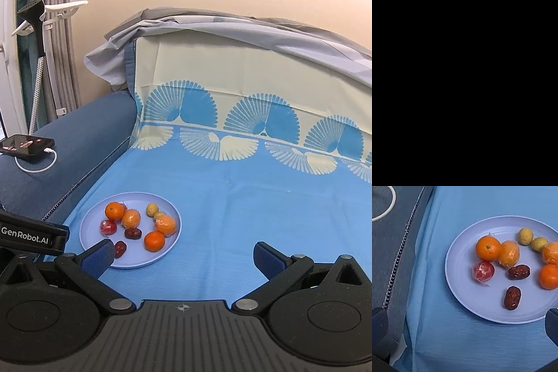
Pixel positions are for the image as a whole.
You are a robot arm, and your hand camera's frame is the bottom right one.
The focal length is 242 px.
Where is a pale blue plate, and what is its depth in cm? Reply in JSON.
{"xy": [462, 295], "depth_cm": 34.7}
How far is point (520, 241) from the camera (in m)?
0.401
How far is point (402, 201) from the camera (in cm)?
38.0
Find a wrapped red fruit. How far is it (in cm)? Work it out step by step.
Pixel: (484, 272)
Endpoints: (474, 279), (491, 263)
Span in the image = √((491 - 474)² + (279 - 263)²) = 23 px
Real span ≈ 3.4 cm
Distance from the camera = focal length × real span / span in the image = 242 × 3.4 / 23 = 35.8 cm
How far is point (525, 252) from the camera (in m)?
0.395
